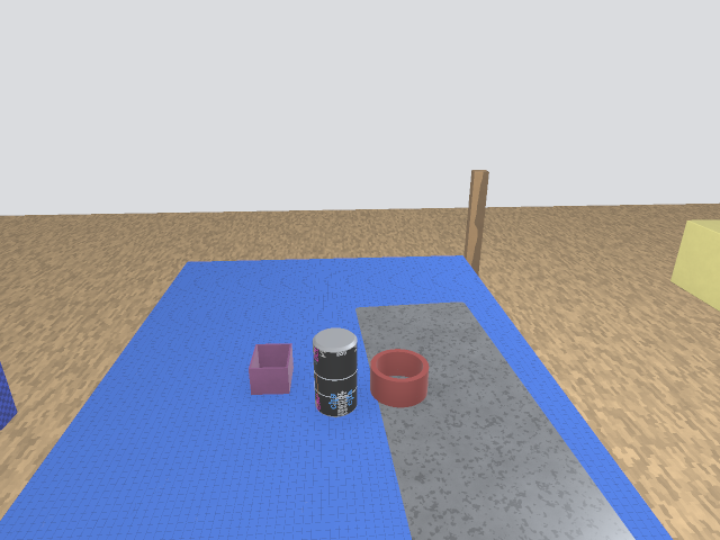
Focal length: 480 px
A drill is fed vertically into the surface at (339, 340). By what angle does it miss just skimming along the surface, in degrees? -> 90
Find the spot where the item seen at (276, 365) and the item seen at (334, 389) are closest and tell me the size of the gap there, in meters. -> 0.05
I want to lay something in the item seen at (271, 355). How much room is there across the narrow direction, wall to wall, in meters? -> 0.06
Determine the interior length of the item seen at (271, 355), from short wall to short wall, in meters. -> 0.07
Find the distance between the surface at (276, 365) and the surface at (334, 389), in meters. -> 0.18
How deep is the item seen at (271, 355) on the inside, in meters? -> 0.05
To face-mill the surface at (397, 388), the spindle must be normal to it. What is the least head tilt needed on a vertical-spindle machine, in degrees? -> 90
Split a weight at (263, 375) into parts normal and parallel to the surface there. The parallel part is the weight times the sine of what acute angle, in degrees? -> 89
